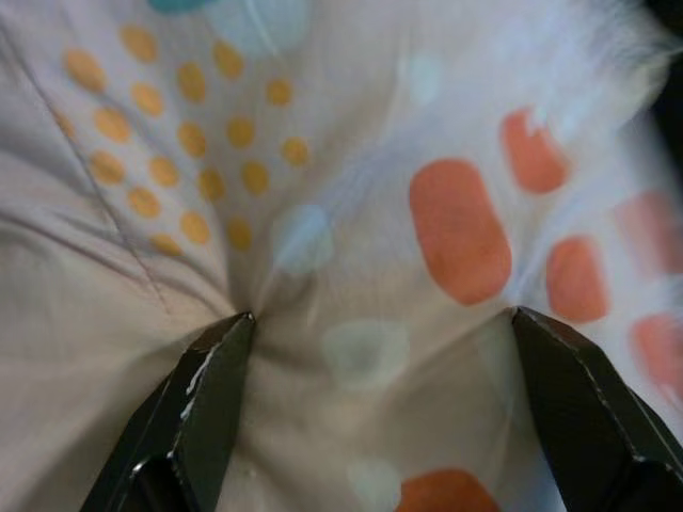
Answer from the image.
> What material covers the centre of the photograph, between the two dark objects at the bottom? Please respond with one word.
Fabric
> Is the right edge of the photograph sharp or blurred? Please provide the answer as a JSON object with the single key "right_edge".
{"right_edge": "blurred"}
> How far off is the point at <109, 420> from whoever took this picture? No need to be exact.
approx. 9 cm
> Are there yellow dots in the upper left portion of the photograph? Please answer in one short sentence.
Yes, there are yellow dots in the upper left portion of the photograph.
